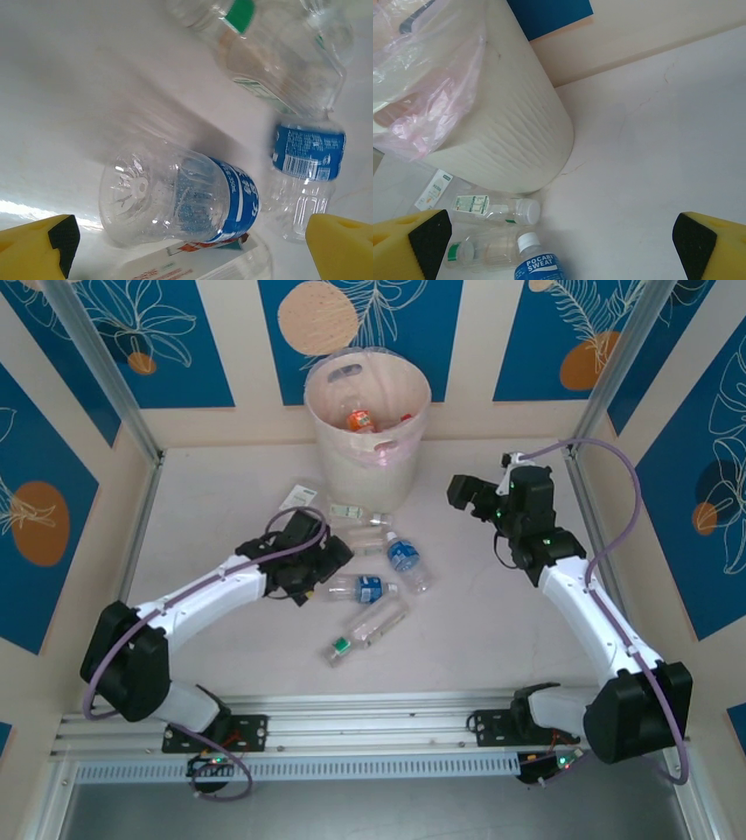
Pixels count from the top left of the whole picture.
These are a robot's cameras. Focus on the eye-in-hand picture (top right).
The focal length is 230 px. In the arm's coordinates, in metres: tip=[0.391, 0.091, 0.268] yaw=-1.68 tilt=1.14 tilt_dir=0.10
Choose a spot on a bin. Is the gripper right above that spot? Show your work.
Bin: at (502, 116)
Where the gripper would land: (645, 276)
Error right in the image: about -0.105 m
Error up in the image: about 0.149 m
Image right, in the arm's axes = (cos(yaw), sin(yaw)) = (cos(-1.68), sin(-1.68)) = (-0.109, -0.994)
Image up, in the arm's axes = (-sin(yaw), cos(yaw)) = (0.994, -0.109)
Move = error right * image right + error up * image up = -0.105 * (-0.109, -0.994) + 0.149 * (0.994, -0.109) = (0.160, 0.088) m
Goal = tip + move = (0.391, 0.091) + (0.160, 0.088) = (0.551, 0.179) m
Length of the move = sqrt(0.160^2 + 0.088^2) = 0.183 m
Lined up (within 0.02 m)? 0.183 >= 0.02, so no
